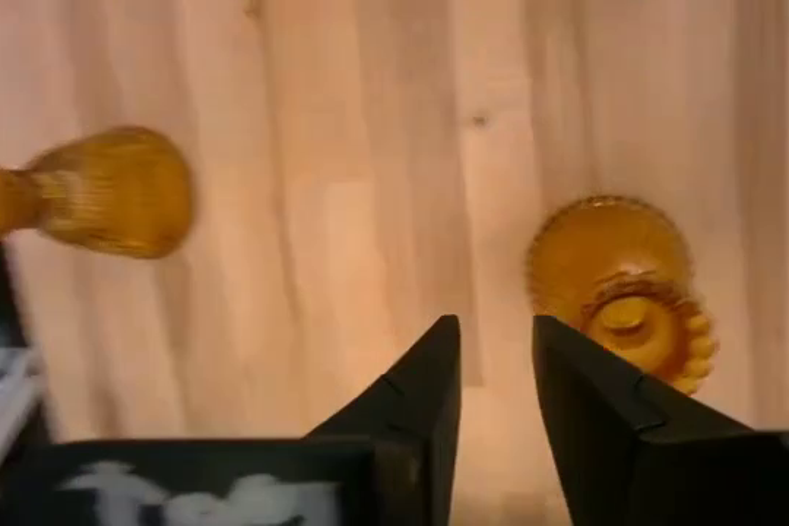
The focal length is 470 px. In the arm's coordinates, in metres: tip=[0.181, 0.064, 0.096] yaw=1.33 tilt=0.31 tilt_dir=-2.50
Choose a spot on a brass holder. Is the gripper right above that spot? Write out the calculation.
Brass holder: pixel (98, 192)
Spot straight below the gripper: (539, 268)
Error right in the image ≈ -0.196 m
Error up in the image ≈ 0.030 m
Image right, in the arm's axes = (cos(yaw), sin(yaw)) = (cos(1.33), sin(1.33)) = (0.238, 0.971)
Image up, in the arm's axes = (-sin(yaw), cos(yaw)) = (-0.971, 0.238)
Move = error right * image right + error up * image up = -0.196 * (0.238, 0.971) + 0.030 * (-0.971, 0.238) = (-0.076, -0.183) m
Goal = tip + move = (0.181, 0.064) + (-0.076, -0.183) = (0.105, -0.119) m
Length of the move = sqrt((-0.076)^2 + (-0.183)^2) = 0.198 m
Lined up (within 0.02 m)? 0.198 >= 0.02, so no
